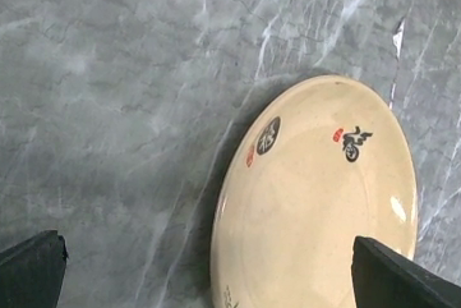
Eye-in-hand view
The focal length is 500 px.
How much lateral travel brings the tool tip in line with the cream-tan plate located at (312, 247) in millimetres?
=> It comes to 48 mm to the right.
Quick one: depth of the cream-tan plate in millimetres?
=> The depth is 251 mm.
